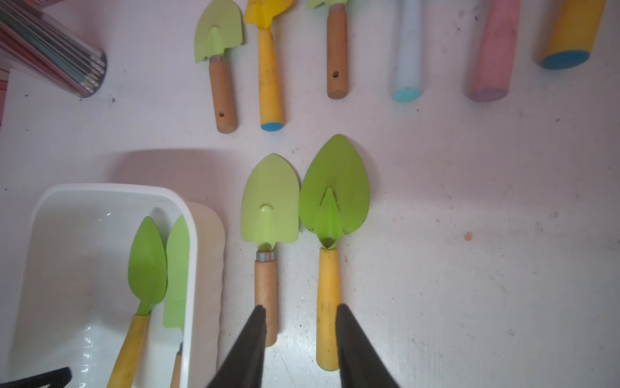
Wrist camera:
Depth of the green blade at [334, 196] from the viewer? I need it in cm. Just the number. 21
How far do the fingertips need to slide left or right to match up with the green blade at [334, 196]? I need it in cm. 3 right
